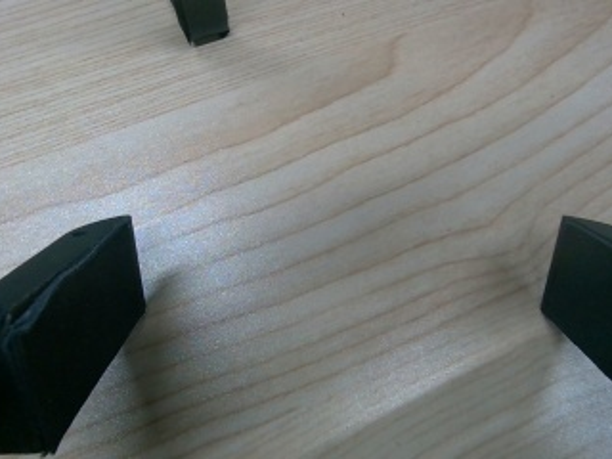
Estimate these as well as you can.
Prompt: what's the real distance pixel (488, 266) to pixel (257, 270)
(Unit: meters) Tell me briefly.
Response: Roughly 0.042 m.

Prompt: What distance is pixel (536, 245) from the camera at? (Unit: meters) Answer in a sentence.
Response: Its depth is about 0.078 m.

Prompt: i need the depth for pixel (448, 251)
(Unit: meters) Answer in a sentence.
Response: It's roughly 0.077 m from the lens.

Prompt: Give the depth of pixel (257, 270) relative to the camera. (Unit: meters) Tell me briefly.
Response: Looks like 0.075 m.

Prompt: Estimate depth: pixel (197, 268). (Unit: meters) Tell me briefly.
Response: Depth: 0.075 m.

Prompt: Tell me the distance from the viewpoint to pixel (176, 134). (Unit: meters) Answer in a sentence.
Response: It's about 0.086 m away.

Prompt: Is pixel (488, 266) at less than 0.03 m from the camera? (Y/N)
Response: N

